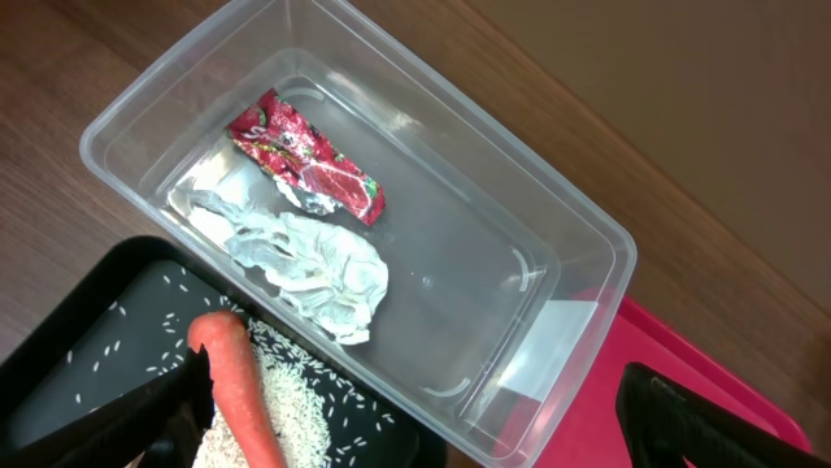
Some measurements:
In this wrist photo, which way must the red wrapper be shifted sideways to sit at the horizontal centre?
right
the spot where the carrot @ (217,332) is: what camera-relative move (left/right, up/down, forward/back) gets the red wrapper @ (273,131) there? (Unit: inches) Roughly is fine.
left by 1 in, down by 6 in and back by 2 in
